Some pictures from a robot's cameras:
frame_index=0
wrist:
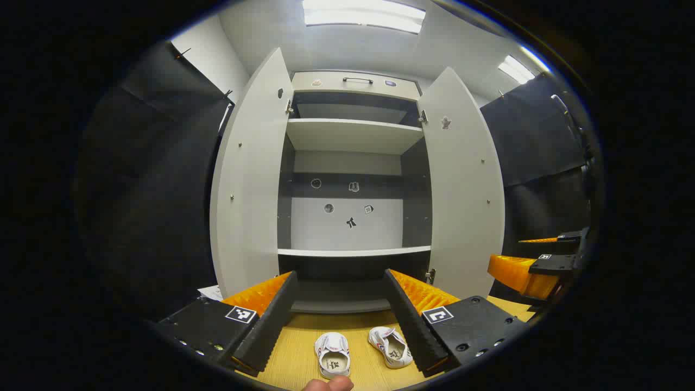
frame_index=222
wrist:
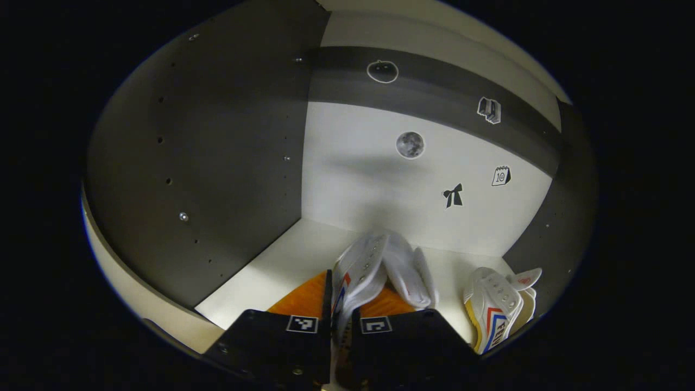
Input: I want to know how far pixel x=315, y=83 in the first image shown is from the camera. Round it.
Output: I'd estimate 51 centimeters.
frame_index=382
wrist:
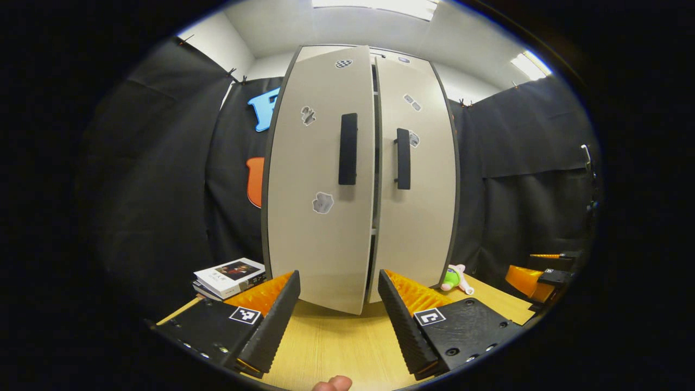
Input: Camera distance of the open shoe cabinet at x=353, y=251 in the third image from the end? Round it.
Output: Around 44 centimeters.
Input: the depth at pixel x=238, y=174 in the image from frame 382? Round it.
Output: Estimated at 79 centimeters.
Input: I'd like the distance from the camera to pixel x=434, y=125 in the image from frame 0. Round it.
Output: That's 44 centimeters.
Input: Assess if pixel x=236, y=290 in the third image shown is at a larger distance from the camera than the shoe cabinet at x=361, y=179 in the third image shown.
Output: Yes.
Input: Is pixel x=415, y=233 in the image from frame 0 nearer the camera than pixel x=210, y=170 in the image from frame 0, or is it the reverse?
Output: Pixel x=415, y=233 in the image from frame 0 is closer to the camera.
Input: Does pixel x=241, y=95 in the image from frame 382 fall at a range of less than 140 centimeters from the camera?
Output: Yes.
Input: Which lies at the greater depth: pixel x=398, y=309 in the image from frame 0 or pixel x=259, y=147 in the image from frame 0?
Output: Pixel x=259, y=147 in the image from frame 0 is further.
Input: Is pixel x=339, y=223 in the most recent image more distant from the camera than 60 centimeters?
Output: No.
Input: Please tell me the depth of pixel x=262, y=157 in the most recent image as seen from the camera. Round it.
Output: Close to 84 centimeters.
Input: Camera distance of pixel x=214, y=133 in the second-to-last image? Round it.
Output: Roughly 9 centimeters from the viewpoint.
